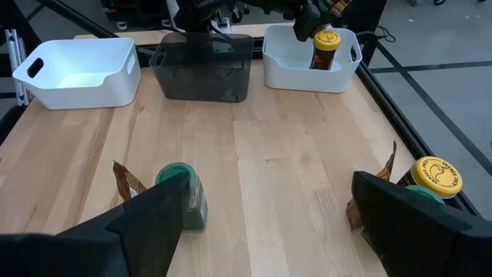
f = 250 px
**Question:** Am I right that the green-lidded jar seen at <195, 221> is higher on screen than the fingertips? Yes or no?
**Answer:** No.

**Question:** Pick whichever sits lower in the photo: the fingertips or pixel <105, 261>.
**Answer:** Pixel <105, 261> is lower in the photo.

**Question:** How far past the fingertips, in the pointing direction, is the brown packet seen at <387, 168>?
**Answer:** It's 7 inches.

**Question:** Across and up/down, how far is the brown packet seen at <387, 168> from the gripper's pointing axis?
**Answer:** The sideways and vertical offset from the gripper's axis to the brown packet seen at <387, 168> is 6 inches right and 3 inches down.

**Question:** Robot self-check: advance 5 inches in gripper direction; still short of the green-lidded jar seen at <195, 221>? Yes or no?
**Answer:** yes

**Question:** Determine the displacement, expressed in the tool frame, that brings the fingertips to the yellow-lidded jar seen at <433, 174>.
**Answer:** Shift 8 inches right, 3 inches down and 6 inches forward.

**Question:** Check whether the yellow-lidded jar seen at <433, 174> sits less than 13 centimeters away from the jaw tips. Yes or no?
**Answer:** no

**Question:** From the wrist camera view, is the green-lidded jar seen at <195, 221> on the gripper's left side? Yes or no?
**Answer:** yes

